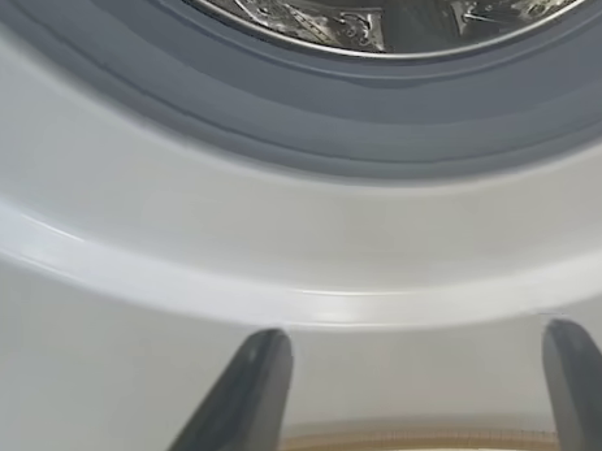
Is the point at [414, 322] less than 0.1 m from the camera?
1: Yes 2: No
2
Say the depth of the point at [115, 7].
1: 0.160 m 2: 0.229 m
2
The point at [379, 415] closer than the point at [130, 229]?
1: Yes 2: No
2
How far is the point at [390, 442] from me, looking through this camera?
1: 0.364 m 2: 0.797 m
1
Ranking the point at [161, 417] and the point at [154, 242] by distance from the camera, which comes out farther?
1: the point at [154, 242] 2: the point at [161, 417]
2
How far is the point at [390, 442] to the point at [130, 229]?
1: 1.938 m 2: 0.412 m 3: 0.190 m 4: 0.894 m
3
